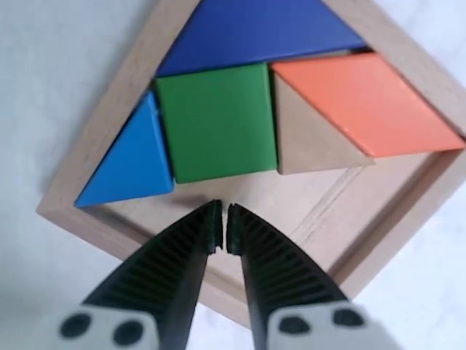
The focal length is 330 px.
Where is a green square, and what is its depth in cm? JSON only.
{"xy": [217, 116], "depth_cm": 11.1}
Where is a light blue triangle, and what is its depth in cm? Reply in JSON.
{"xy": [133, 170], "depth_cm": 11.5}
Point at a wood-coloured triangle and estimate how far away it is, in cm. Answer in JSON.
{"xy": [311, 145], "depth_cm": 11.6}
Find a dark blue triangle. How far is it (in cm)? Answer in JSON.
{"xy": [227, 33], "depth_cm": 10.5}
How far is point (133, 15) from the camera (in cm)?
10.8
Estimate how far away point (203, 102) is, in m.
0.109
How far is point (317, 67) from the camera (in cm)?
10.8
